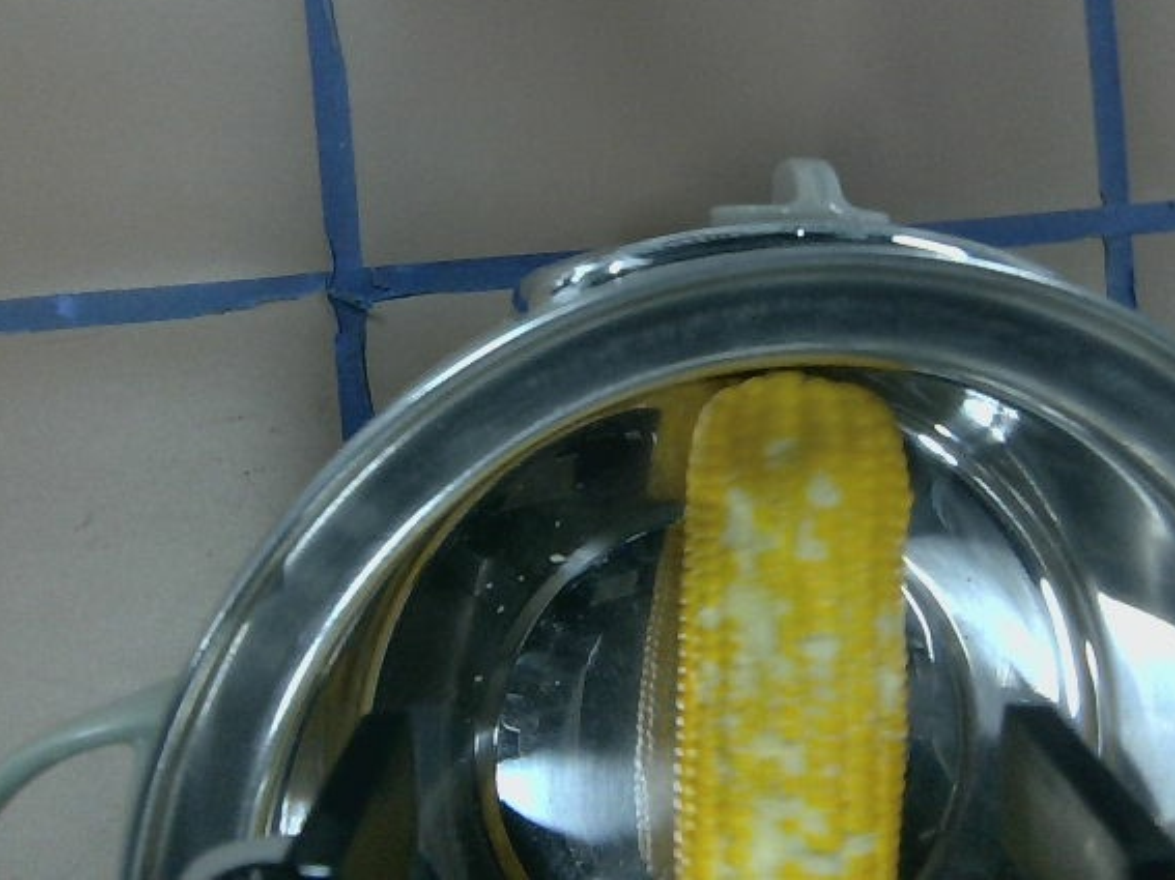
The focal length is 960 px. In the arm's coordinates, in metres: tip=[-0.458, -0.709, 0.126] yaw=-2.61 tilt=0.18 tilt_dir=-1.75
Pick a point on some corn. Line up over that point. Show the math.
Corn: pixel (792, 611)
Where the gripper would land: (634, 617)
Gap right in the picture ≈ 0.029 m
Gap up in the picture ≈ 0.010 m
Picture right, in the arm's axes = (cos(yaw), sin(yaw)) = (cos(-2.61), sin(-2.61)) = (-0.862, -0.507)
Picture up, in the arm's axes = (-sin(yaw), cos(yaw)) = (0.507, -0.862)
Move = gap right × picture right + gap up × picture up = 0.029 × (-0.862, -0.507) + 0.010 × (0.507, -0.862) = (-0.020, -0.023) m
New position = tip + move = (-0.458, -0.709) + (-0.020, -0.023) = (-0.478, -0.732) m
Length of the move = √((-0.020)² + (-0.023)²) = 0.030 m
Lined up to begin with (within 0.02 m)? 0.030 ≥ 0.02, so no
